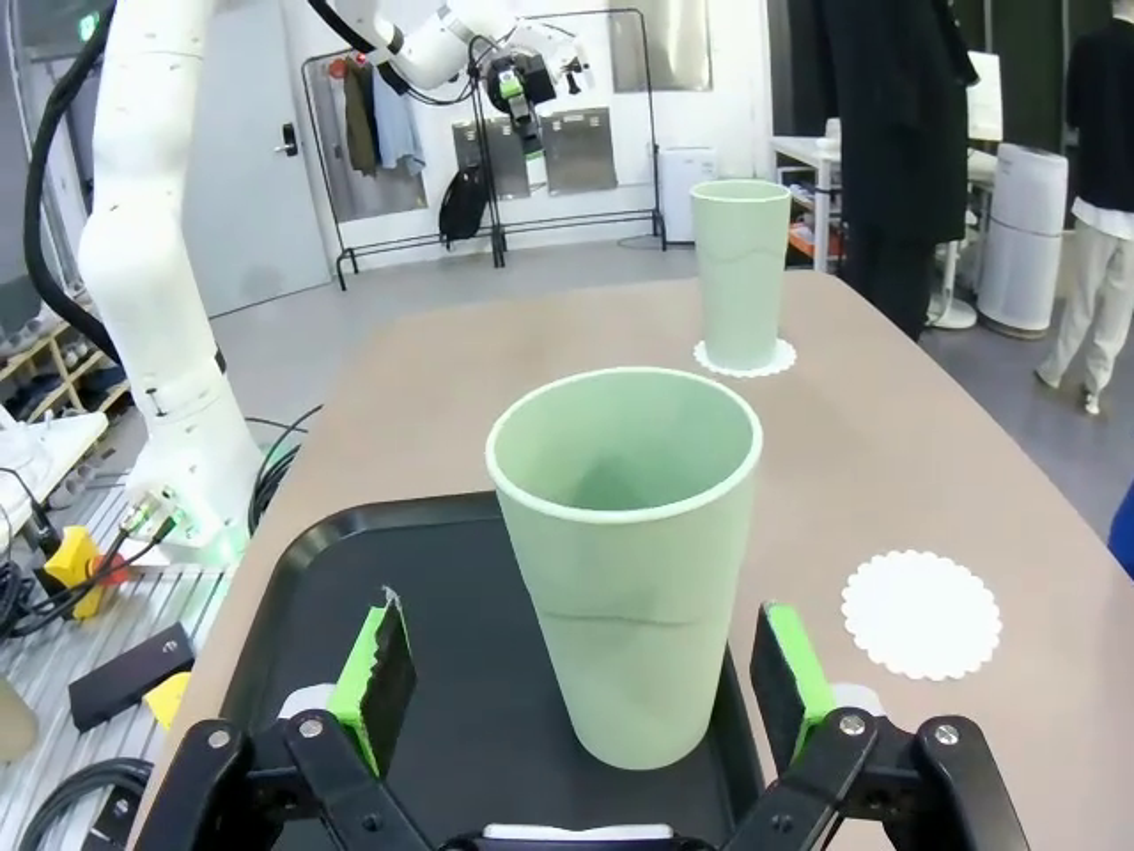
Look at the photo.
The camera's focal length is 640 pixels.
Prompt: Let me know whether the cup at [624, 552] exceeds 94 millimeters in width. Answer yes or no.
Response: No.

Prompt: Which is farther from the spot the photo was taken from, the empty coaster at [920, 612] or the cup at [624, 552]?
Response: empty coaster

